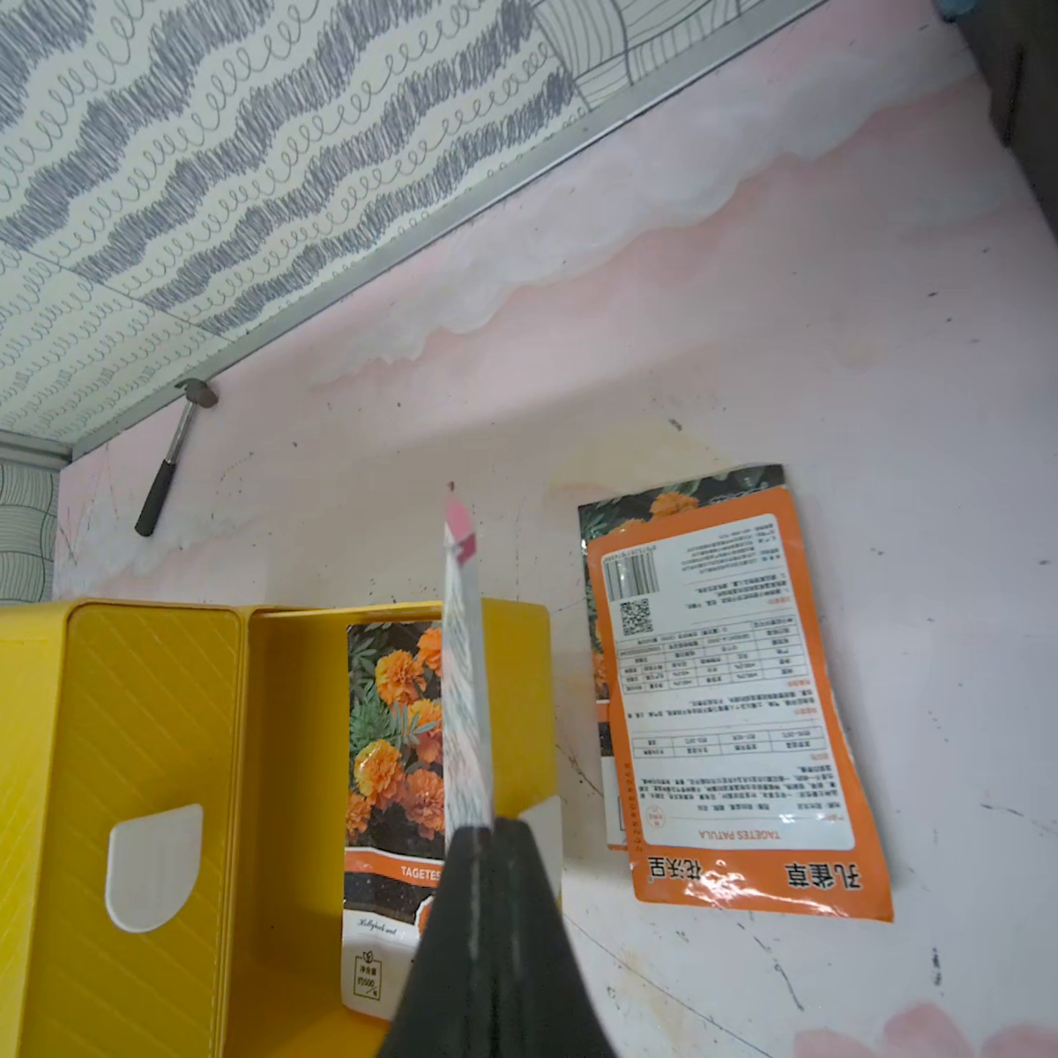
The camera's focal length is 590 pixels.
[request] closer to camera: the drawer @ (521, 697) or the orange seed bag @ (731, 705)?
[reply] drawer
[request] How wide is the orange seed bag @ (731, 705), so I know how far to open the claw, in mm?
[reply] 108
